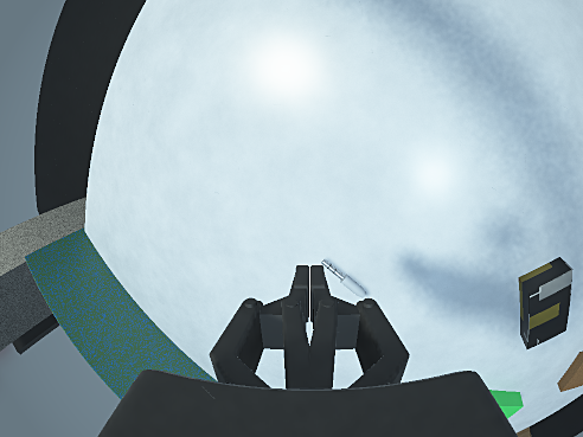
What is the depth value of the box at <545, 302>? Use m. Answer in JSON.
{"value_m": 0.15}
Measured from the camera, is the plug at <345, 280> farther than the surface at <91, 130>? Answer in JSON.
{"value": false}
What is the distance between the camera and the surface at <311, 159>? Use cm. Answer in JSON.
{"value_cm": 23}
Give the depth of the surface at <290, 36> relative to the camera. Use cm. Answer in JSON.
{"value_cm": 20}
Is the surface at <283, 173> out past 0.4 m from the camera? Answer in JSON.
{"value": false}
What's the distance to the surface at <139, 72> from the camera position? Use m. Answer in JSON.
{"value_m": 0.28}
